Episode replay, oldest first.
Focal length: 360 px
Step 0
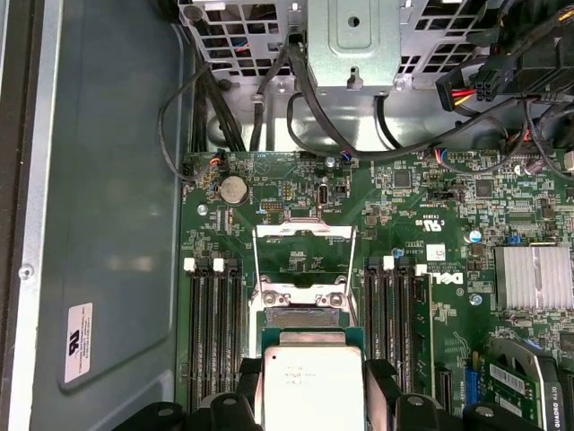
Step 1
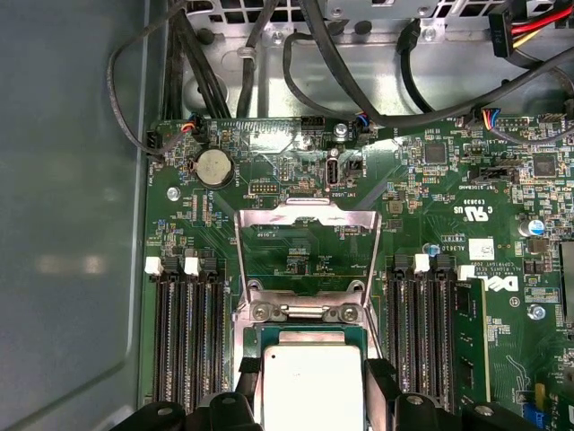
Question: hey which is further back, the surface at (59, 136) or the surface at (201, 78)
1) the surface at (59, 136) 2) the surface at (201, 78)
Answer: 2

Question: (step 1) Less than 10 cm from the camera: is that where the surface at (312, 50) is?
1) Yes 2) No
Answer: 2

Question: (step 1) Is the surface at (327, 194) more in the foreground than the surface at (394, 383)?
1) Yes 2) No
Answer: 2

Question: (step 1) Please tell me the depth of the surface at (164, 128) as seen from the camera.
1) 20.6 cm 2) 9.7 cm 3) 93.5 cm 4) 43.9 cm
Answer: 1

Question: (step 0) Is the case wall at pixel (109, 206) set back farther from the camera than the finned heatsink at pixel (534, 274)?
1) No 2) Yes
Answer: 1

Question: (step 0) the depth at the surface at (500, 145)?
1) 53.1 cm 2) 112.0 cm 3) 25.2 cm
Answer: 3

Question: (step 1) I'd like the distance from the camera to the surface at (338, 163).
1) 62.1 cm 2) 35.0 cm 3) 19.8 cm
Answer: 3

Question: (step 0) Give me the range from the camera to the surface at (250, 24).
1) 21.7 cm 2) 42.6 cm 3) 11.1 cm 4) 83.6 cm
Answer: 1

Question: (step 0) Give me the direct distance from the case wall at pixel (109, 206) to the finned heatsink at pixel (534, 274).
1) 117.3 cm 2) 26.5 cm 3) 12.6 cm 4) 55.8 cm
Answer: 2

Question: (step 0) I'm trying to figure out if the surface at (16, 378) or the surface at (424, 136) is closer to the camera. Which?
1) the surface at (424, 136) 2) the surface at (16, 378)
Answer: 2

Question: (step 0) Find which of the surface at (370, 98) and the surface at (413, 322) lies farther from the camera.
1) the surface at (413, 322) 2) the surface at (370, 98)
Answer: 2

